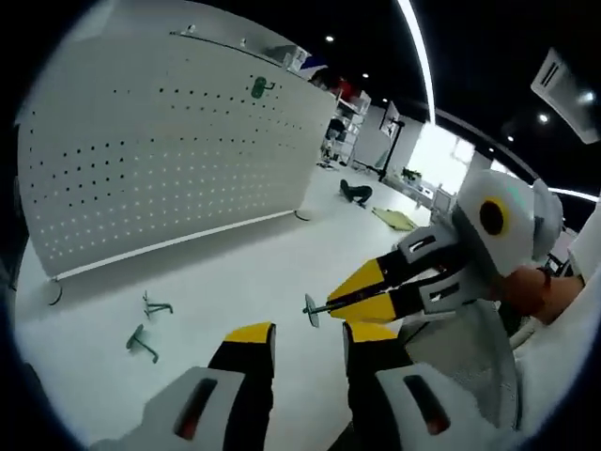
> Who's farther from the camera here, the white table at pixel column 254, row 272 or the white pegboard mounting plate at pixel column 160, row 149? Answer in JSON.
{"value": "white table"}
> In the actual world, the surface at column 358, row 271 is how far from the white table at pixel column 254, row 272? Use cm. Roughly is fine. Answer in JSON.
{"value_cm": 25}
> depth of the green hook assembly at pixel column 312, row 309
Use cm. Roughly is fine. Answer in JSON.
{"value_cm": 14}
> Compute the depth of the surface at column 292, row 96 in camera coordinates. Use cm. Roughly is fine. Answer in JSON.
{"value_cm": 36}
